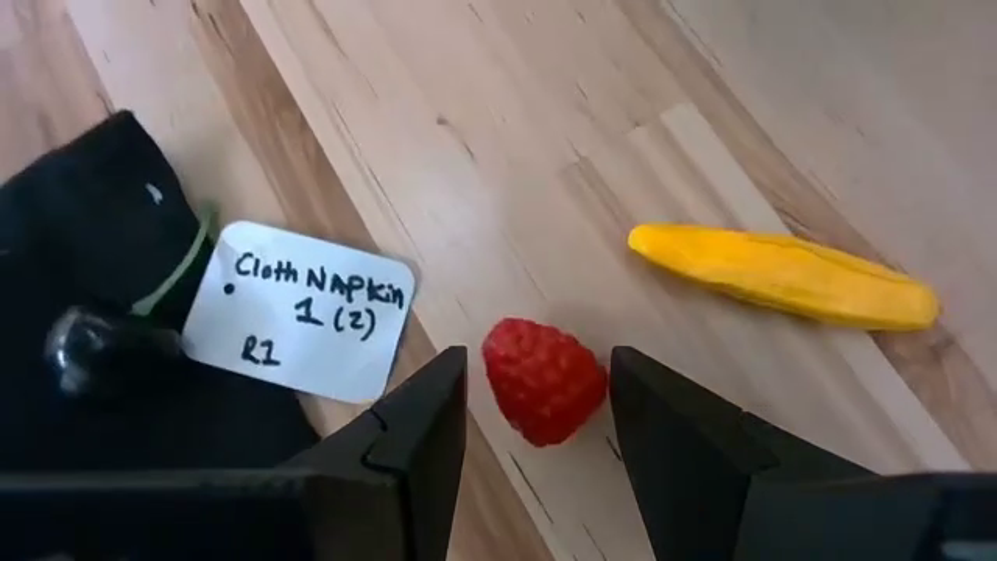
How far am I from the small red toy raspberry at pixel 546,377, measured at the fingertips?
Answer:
0.9 centimeters
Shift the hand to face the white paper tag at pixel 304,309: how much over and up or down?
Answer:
Left by 5.7 centimeters / up by 0.9 centimeters
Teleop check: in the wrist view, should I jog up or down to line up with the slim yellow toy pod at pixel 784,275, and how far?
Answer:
Up by 2.1 centimeters
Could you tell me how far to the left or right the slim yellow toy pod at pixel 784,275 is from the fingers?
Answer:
Right by 5.0 centimeters
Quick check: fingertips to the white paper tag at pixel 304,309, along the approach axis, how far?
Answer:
1.5 centimeters
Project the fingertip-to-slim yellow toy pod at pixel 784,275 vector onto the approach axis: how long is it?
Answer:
0.5 centimeters
